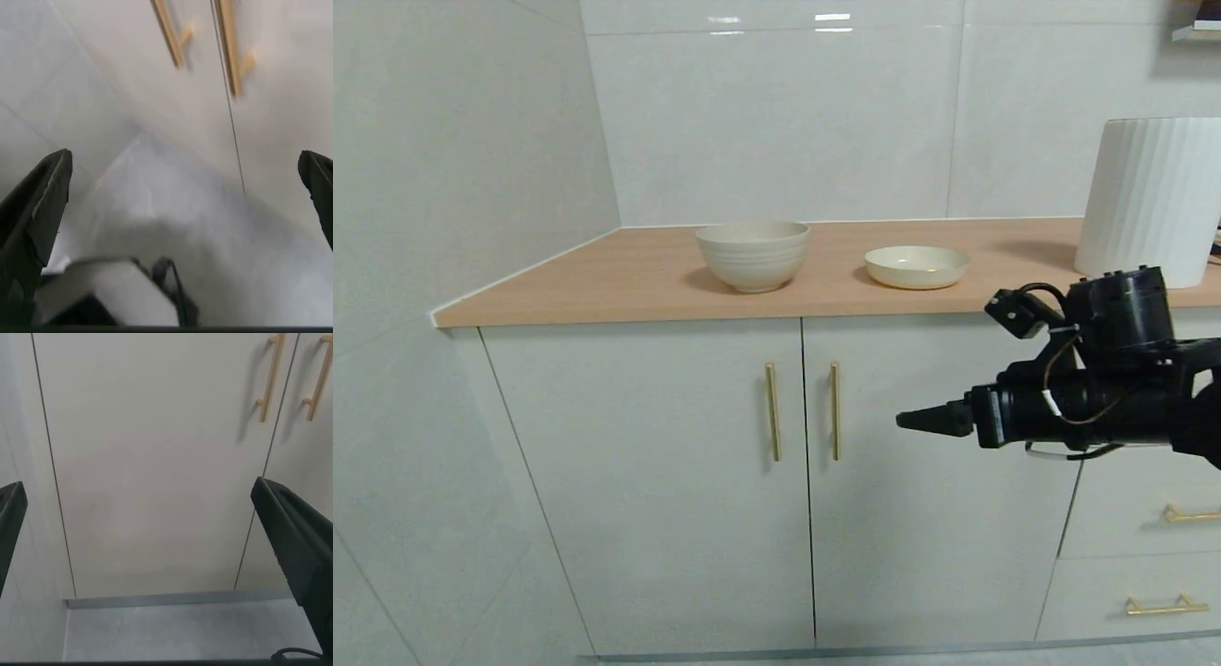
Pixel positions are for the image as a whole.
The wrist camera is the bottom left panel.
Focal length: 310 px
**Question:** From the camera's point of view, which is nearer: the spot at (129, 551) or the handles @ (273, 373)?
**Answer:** The handles @ (273, 373) sits closer.

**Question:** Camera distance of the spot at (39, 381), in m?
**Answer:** That's 0.451 m.

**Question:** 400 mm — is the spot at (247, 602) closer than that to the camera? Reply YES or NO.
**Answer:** NO

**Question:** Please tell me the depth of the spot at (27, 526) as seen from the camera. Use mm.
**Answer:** The spot at (27, 526) sits about 461 mm away.

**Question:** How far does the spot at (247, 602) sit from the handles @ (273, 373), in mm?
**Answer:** 600 mm

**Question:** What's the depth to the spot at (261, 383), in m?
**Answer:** Looks like 0.531 m.

